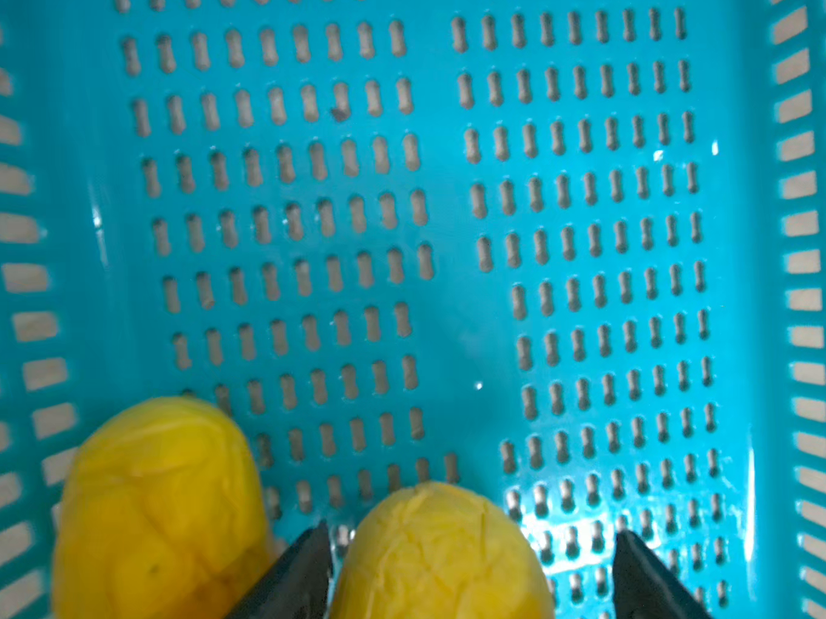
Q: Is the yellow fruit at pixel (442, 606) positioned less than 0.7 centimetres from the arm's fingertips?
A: no
